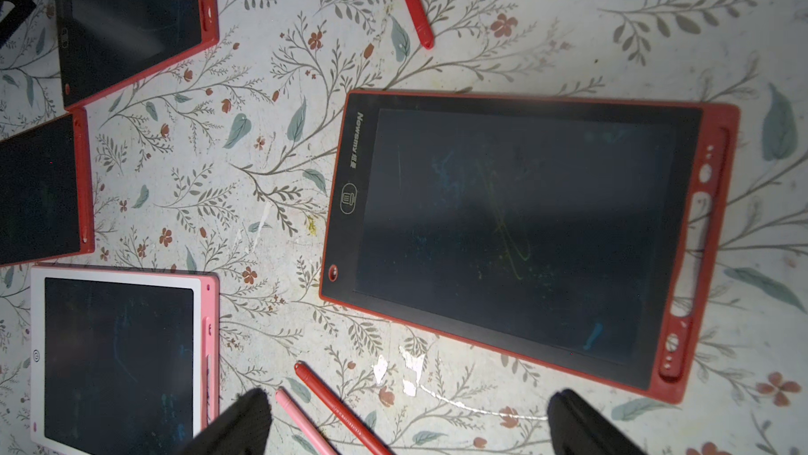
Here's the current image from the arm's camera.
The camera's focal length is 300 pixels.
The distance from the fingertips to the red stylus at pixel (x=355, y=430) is 146 millimeters.
